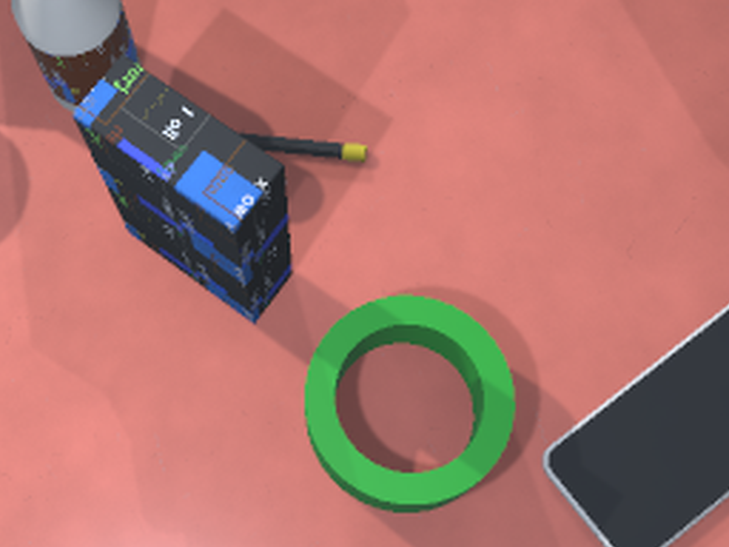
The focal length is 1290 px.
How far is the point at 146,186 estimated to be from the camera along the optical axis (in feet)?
1.93

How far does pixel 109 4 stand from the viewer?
2.162 ft

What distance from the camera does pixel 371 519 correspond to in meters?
0.70

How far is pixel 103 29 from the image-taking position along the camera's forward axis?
66.4 centimetres

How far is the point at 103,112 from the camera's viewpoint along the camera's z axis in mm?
559
